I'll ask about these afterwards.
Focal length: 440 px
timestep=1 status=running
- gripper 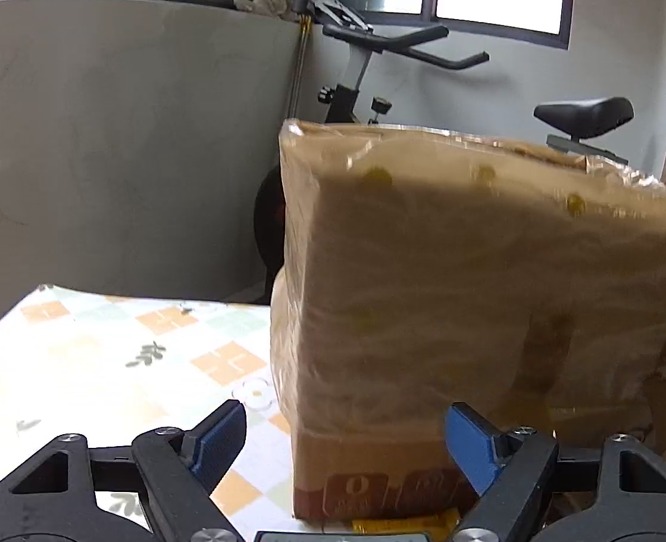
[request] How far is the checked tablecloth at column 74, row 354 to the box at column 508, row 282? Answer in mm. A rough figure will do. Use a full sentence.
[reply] The 3D distance between the checked tablecloth at column 74, row 354 and the box at column 508, row 282 comes to 411mm.
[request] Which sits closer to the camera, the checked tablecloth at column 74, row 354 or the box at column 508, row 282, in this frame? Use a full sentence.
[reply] Between the checked tablecloth at column 74, row 354 and the box at column 508, row 282, the one that comes first in depth is the box.
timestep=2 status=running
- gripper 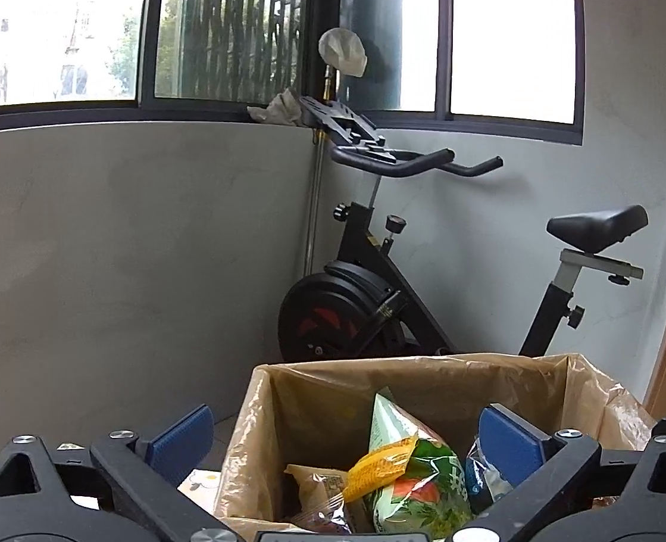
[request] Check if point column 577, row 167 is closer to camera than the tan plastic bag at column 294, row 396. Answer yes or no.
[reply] no
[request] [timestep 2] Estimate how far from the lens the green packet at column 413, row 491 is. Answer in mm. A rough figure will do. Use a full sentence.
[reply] Measured from the camera, the green packet at column 413, row 491 is 256mm away.
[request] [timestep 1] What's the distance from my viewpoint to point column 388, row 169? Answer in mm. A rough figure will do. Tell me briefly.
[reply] From the lens, point column 388, row 169 is about 168mm away.
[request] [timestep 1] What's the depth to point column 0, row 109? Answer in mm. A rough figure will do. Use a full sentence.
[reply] In camera coordinates, point column 0, row 109 has a depth of 760mm.
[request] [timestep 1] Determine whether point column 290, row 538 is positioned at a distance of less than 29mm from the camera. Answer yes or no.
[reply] no
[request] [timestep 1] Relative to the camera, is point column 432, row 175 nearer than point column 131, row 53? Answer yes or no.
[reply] yes
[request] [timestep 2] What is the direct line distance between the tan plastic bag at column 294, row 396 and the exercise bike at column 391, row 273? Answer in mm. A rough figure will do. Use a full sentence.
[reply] The straight-line distance between the tan plastic bag at column 294, row 396 and the exercise bike at column 391, row 273 is 927mm.
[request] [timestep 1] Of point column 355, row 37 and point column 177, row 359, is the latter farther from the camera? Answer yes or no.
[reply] no
